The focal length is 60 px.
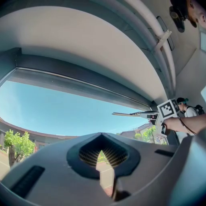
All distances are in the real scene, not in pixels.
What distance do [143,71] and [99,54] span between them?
0.387m

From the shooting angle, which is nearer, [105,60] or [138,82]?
[105,60]

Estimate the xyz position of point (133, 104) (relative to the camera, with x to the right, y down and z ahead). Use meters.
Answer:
(0.388, 0.017, 0.718)

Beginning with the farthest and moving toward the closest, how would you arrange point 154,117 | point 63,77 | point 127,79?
point 127,79 → point 63,77 → point 154,117

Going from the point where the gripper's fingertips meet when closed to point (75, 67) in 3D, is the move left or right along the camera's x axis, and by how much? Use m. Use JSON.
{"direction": "left", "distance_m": 0.176}

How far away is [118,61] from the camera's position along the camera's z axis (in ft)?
1.162

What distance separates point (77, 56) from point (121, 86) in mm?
407

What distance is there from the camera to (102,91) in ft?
1.555

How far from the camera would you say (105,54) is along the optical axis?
308mm

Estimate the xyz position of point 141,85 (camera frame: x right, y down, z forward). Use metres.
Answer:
(0.408, -0.184, 0.564)

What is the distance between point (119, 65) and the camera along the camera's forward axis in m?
0.376

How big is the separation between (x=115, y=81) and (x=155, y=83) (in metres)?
0.520

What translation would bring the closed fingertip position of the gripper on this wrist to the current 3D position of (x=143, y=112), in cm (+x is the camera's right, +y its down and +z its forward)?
(22.0, 0.1, 19.1)

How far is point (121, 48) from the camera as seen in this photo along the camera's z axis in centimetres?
28.3

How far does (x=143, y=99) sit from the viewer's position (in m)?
0.748

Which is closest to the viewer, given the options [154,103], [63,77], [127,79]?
[63,77]

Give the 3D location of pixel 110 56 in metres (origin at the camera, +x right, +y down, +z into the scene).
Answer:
(0.045, -0.290, 0.319)

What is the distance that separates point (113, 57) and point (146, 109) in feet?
3.214

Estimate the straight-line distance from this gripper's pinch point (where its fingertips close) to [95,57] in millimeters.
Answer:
391

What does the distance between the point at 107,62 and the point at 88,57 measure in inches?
5.00

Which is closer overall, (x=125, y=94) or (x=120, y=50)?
(x=120, y=50)

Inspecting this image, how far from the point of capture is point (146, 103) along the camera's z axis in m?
0.797

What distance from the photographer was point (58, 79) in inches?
12.34

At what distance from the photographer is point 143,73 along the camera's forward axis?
0.450 metres

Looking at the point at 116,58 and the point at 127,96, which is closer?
the point at 116,58

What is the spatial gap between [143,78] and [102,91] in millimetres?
416
